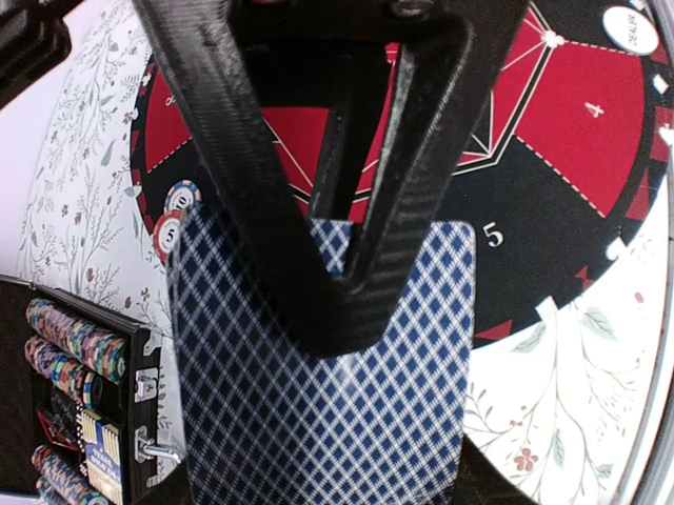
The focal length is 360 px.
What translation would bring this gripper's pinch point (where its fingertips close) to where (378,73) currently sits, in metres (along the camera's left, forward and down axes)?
(-0.014, 0.009, -0.106)

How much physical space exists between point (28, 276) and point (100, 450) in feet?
0.918

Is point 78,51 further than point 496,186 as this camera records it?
Yes

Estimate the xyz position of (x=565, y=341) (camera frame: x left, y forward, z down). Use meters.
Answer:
(-0.135, 0.175, 0.055)

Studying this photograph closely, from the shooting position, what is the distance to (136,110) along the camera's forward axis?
1.052 ft

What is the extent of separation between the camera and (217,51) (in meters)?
0.038

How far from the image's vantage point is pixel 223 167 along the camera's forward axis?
46 mm

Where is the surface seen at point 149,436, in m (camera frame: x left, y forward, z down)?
(0.158, 0.250, 0.161)

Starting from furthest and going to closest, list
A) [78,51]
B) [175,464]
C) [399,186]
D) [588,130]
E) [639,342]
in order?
[78,51] > [175,464] > [588,130] > [639,342] > [399,186]

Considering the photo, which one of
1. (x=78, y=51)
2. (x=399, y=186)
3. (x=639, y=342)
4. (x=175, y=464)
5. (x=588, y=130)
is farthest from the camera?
(x=78, y=51)

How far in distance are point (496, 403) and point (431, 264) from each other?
0.166 metres

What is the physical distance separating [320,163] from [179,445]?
0.272 metres

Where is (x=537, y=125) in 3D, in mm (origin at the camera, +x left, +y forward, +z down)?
(-129, 194, -77)

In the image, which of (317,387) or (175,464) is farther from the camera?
(175,464)

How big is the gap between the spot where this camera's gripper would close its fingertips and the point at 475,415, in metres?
0.134

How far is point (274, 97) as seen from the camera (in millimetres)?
97

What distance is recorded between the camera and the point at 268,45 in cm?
9.0

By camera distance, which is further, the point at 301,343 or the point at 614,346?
the point at 614,346

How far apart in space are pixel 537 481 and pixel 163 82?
0.457 meters

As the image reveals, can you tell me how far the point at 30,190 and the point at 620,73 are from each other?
0.693 metres

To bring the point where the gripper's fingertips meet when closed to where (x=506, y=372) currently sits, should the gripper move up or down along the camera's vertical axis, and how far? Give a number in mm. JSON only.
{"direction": "down", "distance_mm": 21}

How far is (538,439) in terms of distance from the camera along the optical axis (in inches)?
6.75

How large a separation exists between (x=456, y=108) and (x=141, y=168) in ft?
1.065

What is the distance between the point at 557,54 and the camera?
0.632ft

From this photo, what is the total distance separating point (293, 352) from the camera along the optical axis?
6.2cm

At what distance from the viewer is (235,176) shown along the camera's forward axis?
0.047 metres

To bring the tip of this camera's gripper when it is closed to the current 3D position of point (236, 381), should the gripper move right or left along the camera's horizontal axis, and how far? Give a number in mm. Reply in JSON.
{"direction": "left", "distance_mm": 18}
